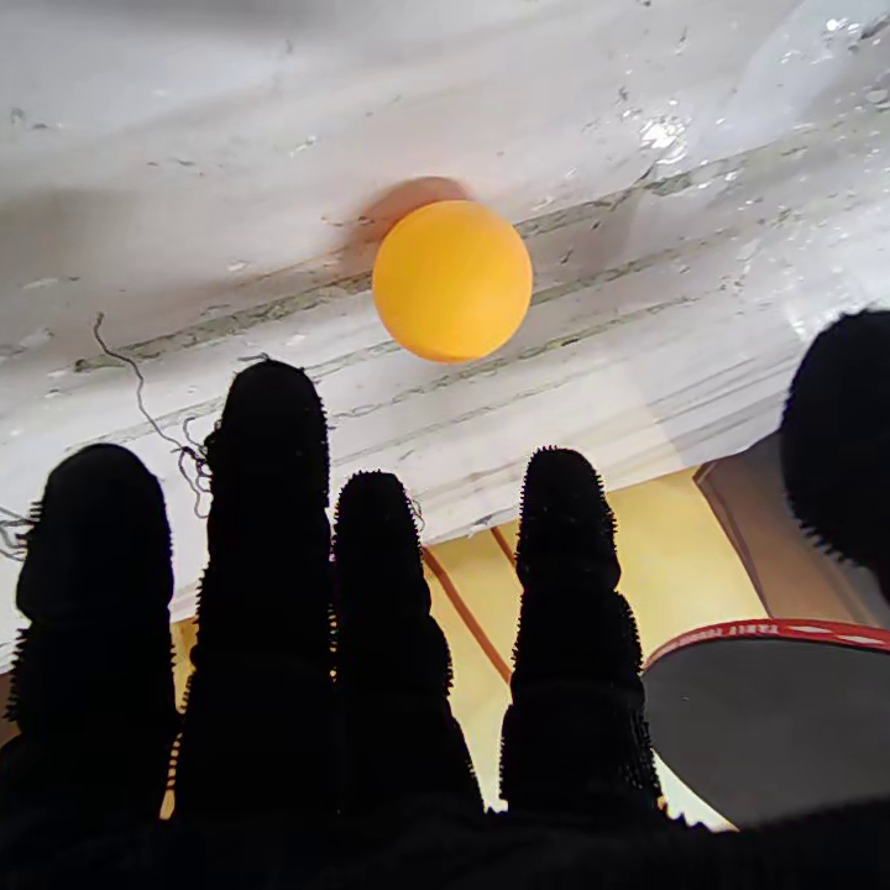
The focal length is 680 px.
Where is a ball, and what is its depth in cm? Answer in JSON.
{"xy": [454, 279], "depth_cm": 15.4}
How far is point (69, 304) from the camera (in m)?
0.151
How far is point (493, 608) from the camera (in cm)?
63.0
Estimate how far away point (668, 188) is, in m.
0.212
